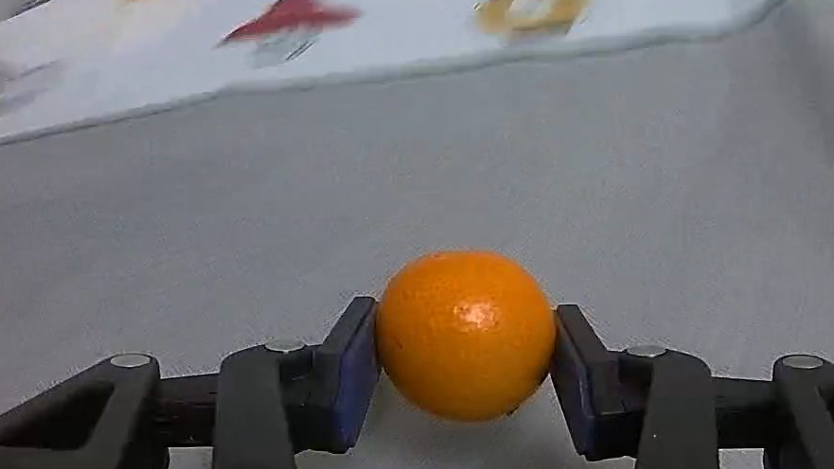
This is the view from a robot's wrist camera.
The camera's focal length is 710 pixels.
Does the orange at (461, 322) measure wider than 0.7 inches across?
yes
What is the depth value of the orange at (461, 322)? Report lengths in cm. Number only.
12.3
